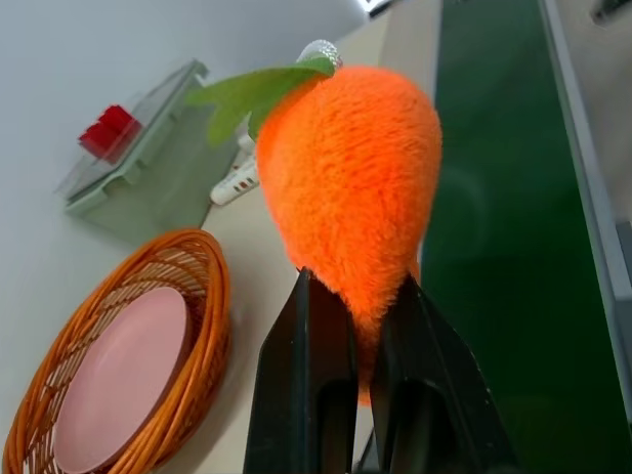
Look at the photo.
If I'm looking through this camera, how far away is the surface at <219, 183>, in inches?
Looks like 22.0 inches.
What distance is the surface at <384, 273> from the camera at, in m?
I'd estimate 0.070 metres.
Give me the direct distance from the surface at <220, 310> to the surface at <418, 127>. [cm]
Best guess: 26.1 centimetres.
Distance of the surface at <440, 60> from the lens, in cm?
34.8 centimetres, roughly.
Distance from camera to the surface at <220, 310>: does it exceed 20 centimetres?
Yes.
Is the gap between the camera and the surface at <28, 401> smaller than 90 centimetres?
Yes.
